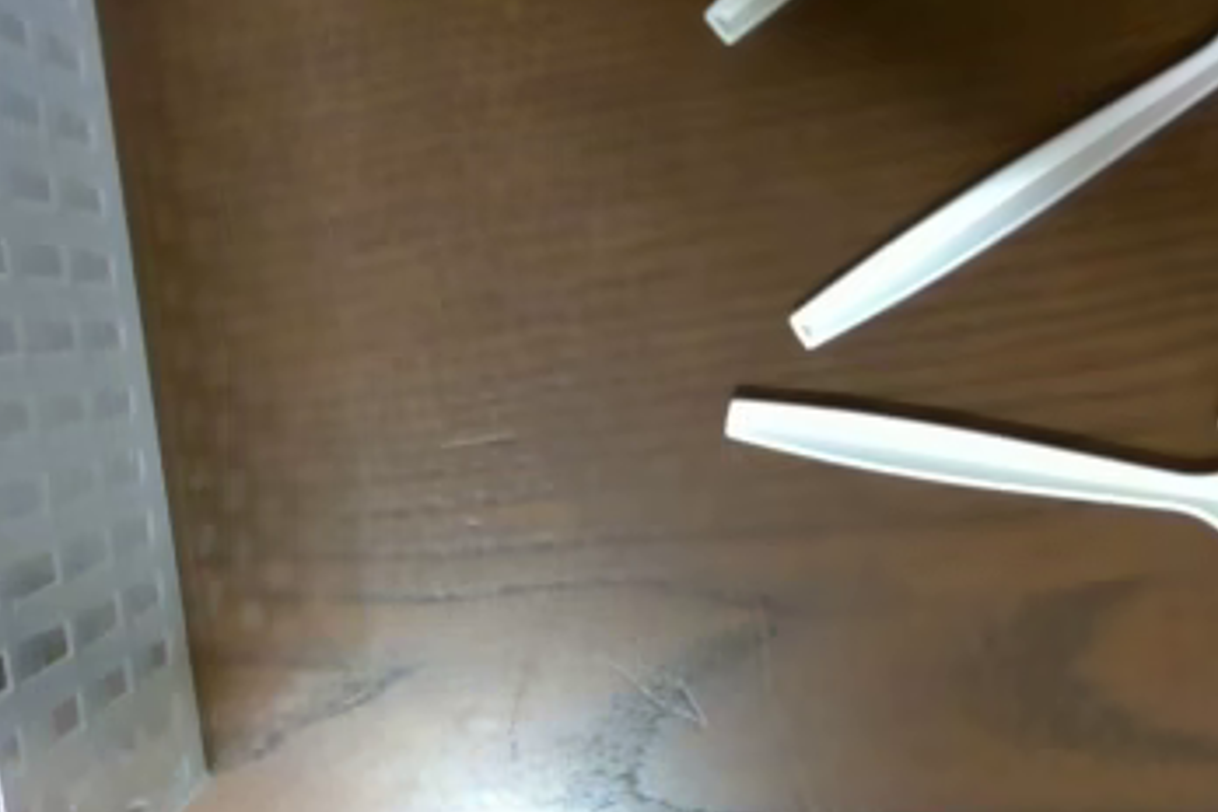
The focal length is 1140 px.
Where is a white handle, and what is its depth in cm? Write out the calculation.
Pixel: (862, 439)
Edge pixels: (730, 419), (1200, 497)
Span in pixels = √((1200 - 730)² + (497 - 419)²) = 476 px
Real span ≈ 10.0 cm
Distance from the camera = focal length · real span / span in pixels = 1140 · 10.0 / 476 = 23.9 cm
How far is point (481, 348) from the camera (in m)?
0.242
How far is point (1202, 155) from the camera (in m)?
0.227
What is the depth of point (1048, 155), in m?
0.227
